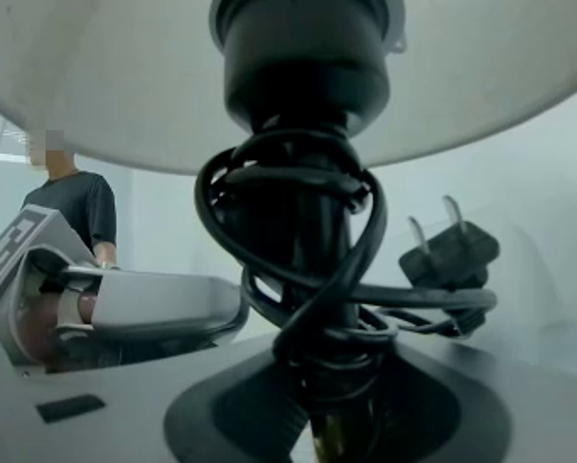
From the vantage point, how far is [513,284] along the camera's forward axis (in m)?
0.336

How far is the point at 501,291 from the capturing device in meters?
0.353

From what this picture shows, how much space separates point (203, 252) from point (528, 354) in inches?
53.04

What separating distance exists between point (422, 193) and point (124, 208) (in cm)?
205.5

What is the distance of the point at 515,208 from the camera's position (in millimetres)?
332

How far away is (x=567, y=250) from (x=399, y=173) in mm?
372

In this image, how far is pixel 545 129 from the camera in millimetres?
273

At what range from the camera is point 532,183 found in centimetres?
30.4

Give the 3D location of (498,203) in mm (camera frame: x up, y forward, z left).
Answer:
(42, 356, -372)

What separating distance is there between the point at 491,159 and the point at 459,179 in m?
0.074

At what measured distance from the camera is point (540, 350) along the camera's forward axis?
0.289 m

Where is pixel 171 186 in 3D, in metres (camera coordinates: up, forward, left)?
(0.300, 1.775, 0.840)

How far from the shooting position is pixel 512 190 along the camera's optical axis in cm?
33.4

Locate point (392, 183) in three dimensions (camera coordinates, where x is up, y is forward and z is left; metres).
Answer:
(0.109, 0.544, -0.237)

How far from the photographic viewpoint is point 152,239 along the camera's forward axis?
175.4 cm

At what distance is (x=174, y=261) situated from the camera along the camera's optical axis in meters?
1.593
